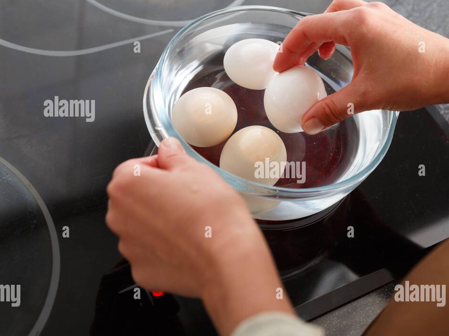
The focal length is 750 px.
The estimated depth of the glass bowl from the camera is 57.5 centimetres.
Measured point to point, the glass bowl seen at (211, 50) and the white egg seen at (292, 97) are 9.1 centimetres apart.
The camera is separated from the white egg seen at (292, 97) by 52.2 centimetres.
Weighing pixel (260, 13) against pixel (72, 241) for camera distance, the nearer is pixel (72, 241).
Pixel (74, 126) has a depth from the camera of 53.3 centimetres.
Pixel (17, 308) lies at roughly 46.7 centimetres from the camera.
